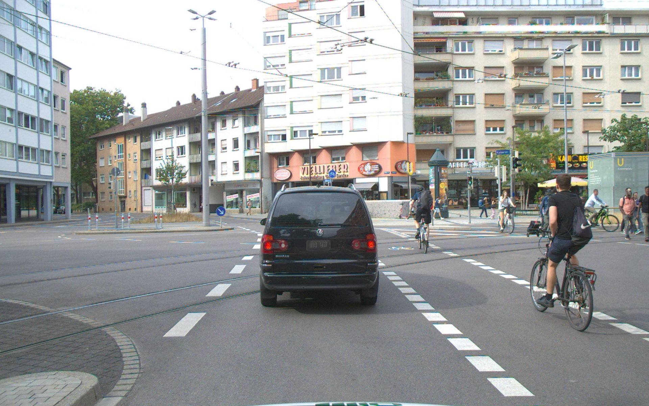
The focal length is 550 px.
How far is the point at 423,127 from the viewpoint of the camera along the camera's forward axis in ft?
213

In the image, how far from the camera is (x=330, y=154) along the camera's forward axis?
60.4 metres

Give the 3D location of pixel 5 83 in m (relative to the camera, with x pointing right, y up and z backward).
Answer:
(-27.60, 9.44, -46.44)

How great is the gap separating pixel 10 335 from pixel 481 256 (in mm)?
11169

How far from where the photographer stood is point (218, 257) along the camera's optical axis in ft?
50.4

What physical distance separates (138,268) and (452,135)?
4889cm

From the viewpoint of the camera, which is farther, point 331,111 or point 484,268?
point 331,111

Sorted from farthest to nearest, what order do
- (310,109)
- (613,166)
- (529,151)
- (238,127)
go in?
(238,127) > (310,109) > (529,151) > (613,166)

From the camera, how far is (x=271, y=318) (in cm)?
717

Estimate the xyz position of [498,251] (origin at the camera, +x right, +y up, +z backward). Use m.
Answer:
(4.85, -1.43, -15.70)

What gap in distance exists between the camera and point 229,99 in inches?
2997

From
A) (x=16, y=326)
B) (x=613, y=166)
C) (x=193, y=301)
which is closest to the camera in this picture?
(x=16, y=326)

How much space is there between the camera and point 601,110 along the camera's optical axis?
196ft

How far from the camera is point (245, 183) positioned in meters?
68.5

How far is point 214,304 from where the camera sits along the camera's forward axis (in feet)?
27.6

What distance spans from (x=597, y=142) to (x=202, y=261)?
184 feet

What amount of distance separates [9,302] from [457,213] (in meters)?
44.0

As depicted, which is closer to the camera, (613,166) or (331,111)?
(613,166)

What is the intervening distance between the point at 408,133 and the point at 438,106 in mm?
10765

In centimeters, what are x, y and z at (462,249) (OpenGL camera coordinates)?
(406, -145, -1672)

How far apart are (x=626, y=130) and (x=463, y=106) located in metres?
16.4

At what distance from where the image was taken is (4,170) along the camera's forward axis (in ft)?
150
